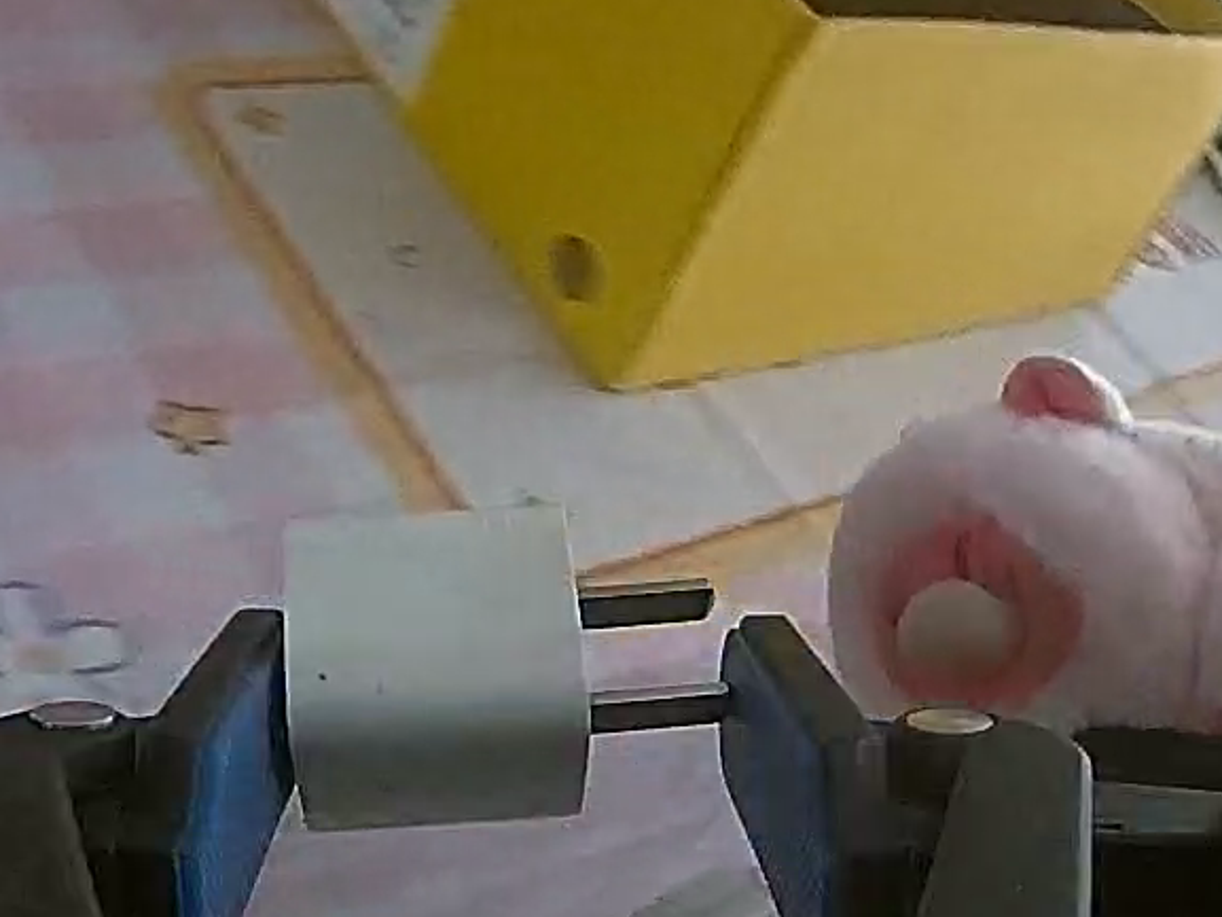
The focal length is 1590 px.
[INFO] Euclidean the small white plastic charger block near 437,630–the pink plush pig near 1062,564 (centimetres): 9
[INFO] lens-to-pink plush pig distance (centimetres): 19
